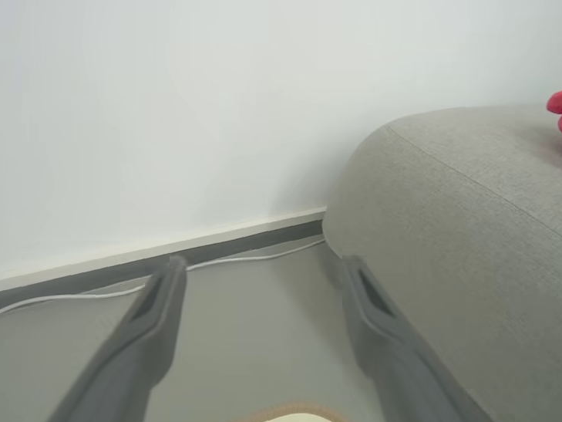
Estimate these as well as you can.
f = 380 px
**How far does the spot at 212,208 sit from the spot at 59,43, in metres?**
0.364 metres

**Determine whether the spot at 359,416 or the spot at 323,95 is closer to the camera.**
the spot at 359,416

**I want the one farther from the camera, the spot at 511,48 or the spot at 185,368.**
the spot at 511,48

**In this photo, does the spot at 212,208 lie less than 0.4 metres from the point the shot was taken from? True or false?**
false

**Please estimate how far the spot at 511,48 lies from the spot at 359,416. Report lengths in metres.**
0.847 metres

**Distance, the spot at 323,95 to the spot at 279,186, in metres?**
0.195 metres

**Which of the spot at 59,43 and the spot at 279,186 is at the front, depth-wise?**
the spot at 59,43

